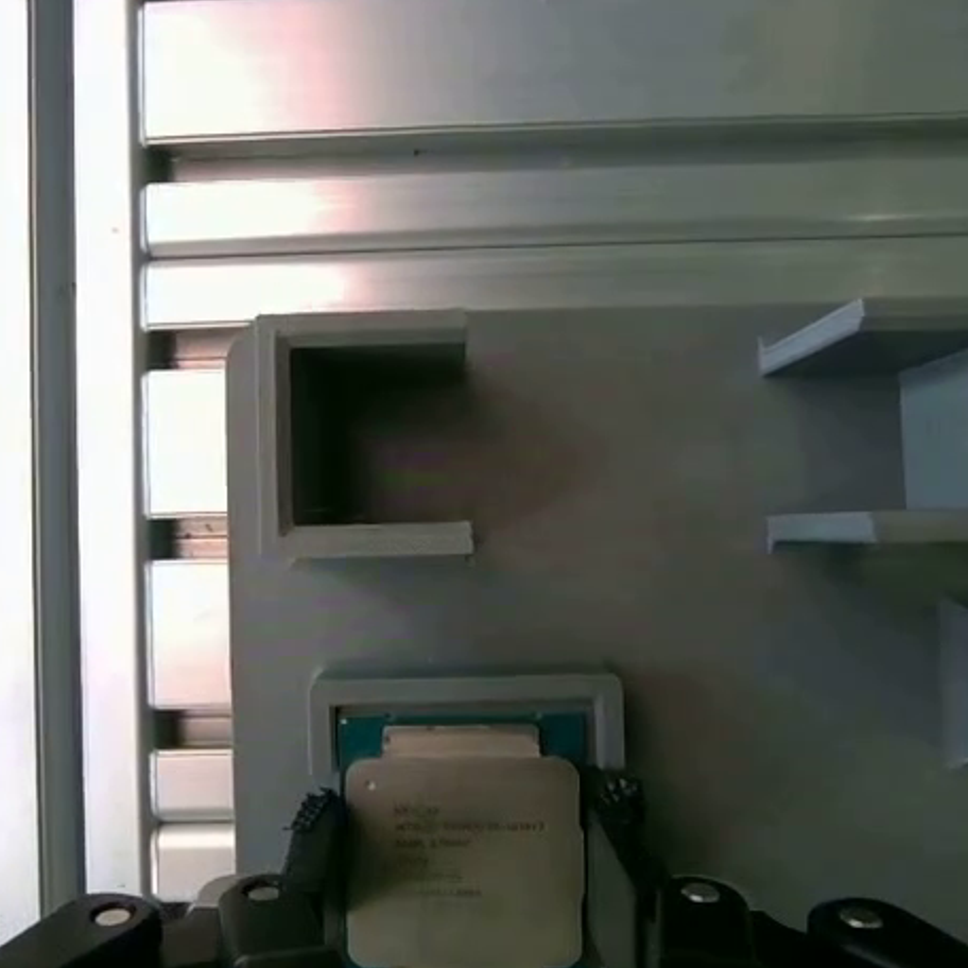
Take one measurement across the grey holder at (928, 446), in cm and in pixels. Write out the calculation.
Real size ≈ 3.7 cm
Edges: (925, 305), (931, 542)
Apparent size = √((931 − 925)² + (542 − 305)²) = 237 px
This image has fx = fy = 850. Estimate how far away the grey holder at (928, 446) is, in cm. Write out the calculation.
Depth = focal length × real size ÷ apparent size = 850 × 3.7 ÷ 237 = 13.3 cm
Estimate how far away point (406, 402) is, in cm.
17.1
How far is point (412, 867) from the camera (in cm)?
15.0
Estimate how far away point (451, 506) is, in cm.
17.0
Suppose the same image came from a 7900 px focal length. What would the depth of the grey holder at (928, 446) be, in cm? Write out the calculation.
Depth = focal length × real size ÷ apparent size = 7900 × 3.7 ÷ 237 = 123.3 cm
